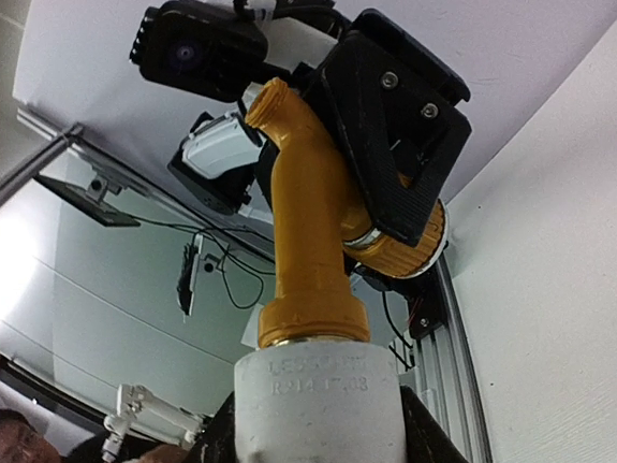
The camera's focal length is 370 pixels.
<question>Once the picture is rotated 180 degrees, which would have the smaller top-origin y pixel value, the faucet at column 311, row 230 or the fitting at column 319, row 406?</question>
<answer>The fitting</answer>
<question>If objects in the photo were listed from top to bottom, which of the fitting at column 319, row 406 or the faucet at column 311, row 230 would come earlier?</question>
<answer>The faucet</answer>
